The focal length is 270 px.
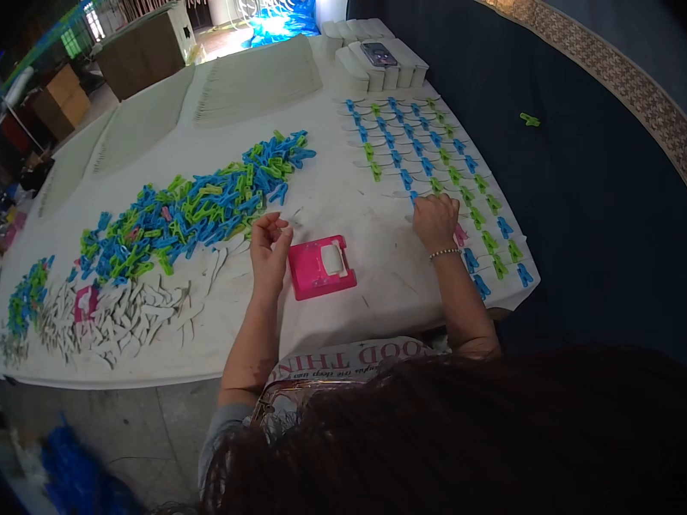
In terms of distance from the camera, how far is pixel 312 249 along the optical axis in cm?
47.6

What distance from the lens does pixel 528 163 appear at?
1.642 ft

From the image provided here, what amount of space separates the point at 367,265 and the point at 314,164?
269mm

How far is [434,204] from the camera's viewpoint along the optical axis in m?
0.450

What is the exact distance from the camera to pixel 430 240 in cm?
44.9

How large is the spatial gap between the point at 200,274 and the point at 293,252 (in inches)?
8.23

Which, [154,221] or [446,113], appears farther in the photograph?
[446,113]

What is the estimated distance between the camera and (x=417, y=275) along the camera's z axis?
49.6 cm

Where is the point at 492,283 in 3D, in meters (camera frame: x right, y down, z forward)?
(0.313, 0.052, 0.492)

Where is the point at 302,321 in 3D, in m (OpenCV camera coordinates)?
(-0.075, 0.115, 0.465)

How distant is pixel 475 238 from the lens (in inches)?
20.41

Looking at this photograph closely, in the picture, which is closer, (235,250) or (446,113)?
(235,250)

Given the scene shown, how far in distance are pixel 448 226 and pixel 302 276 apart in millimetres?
274

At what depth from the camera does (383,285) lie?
0.489 m

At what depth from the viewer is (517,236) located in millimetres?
529

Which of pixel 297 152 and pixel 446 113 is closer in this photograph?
pixel 297 152

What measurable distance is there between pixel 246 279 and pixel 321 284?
0.504 ft

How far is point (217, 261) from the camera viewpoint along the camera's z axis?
0.491 metres

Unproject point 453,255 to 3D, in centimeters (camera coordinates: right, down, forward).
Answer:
(19.4, -0.5, 43.8)

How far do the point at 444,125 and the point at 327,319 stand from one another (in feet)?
1.957

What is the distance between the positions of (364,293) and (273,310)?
169 millimetres
